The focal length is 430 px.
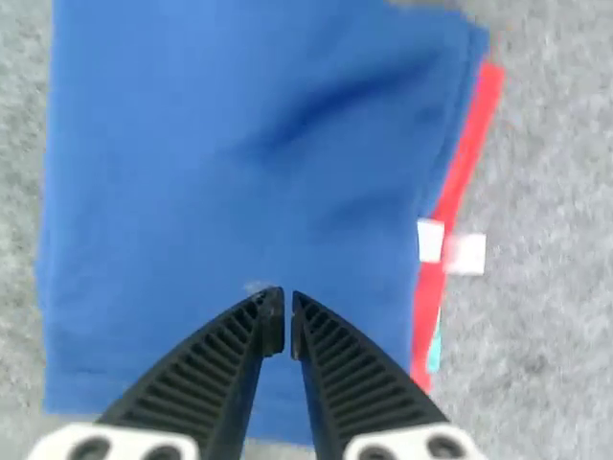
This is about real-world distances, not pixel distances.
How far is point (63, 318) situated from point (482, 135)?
0.203 m

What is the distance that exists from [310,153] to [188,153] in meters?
0.052

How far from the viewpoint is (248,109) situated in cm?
18.4

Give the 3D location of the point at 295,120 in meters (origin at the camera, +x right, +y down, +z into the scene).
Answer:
(-0.009, -0.048, 0.187)

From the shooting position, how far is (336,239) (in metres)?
0.191

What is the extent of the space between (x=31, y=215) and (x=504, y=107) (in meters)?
0.234

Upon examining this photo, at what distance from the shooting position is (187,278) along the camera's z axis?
0.189 metres

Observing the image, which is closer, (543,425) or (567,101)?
(567,101)

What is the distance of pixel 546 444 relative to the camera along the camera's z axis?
253 millimetres

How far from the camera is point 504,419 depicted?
248mm

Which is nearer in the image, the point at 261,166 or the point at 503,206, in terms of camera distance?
the point at 261,166

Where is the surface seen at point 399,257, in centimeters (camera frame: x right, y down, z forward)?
(3.7, 1.2, 19.0)

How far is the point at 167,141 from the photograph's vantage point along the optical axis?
0.182 m

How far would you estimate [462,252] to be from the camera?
8.79 inches

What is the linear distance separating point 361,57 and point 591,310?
0.185 metres

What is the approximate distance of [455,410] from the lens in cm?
24.4

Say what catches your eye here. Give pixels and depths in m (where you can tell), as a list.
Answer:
- neatly folded royal-blue cotton shirt (240,144): 0.186 m
- folded red shirt (460,172)
- small white sewn-in label (450,245)
